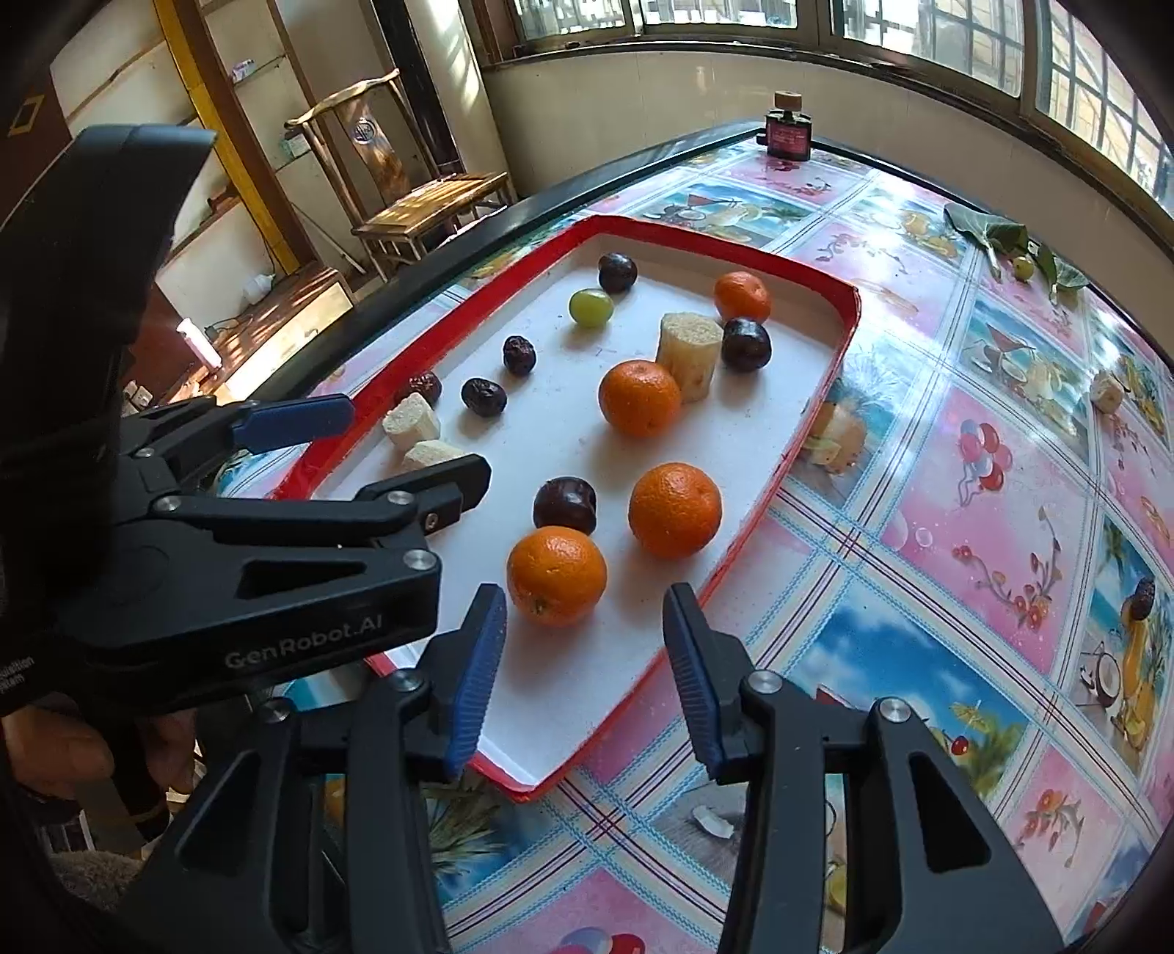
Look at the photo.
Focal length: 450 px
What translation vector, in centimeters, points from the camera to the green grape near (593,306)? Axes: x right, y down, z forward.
0.6, -10.1, 24.3
